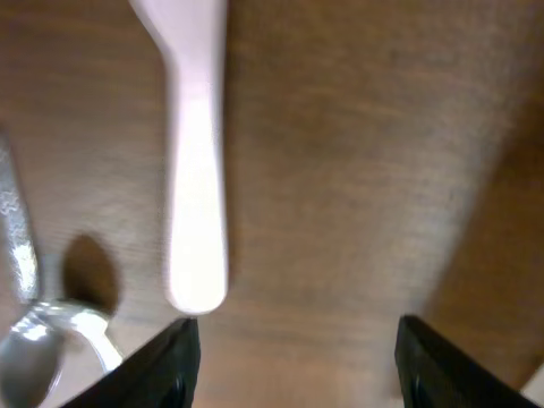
### How far back from the lens is point column 468, row 139? Measure in inches. Round it. Format: JSON
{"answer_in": 4}

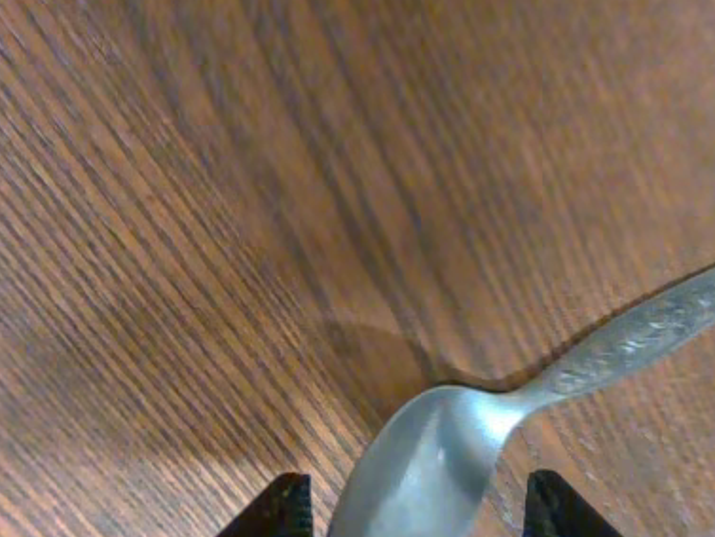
### How far back from the lens is point column 435, row 133? Measure in inches. Round it. Format: JSON
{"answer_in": 4}

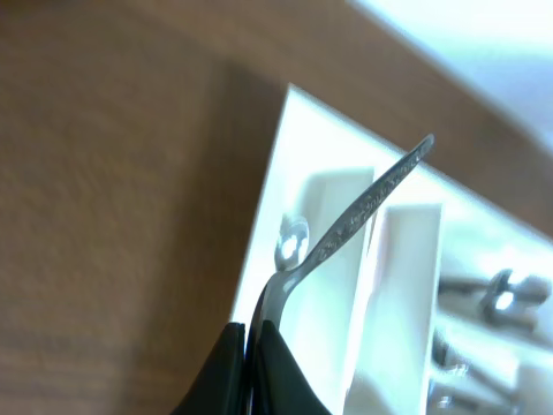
### How far back from the lens is point column 340, row 355? Measure in inches. Round it. Format: JSON
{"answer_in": 10}

